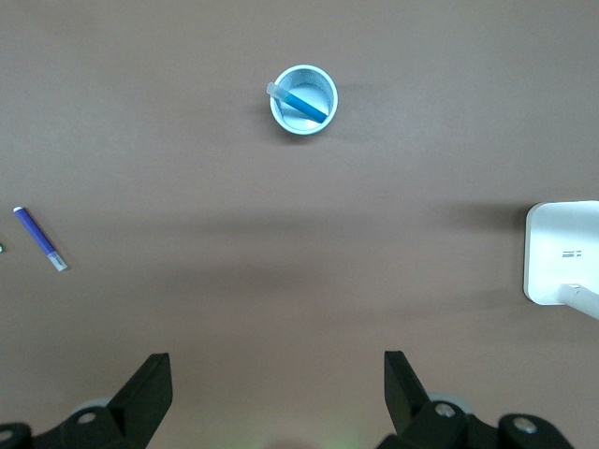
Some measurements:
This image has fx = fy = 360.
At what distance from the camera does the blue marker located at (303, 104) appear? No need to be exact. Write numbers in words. Twenty inches
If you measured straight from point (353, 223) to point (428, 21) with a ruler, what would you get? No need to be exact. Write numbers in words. Thirteen inches
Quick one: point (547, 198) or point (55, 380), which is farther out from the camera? Point (55, 380)
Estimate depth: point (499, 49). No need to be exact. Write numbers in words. Twenty-one inches
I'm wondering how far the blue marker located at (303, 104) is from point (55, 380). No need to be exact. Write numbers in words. Twenty-seven inches
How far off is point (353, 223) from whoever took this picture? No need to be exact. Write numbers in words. Twenty-four inches
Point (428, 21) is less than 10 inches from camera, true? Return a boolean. False
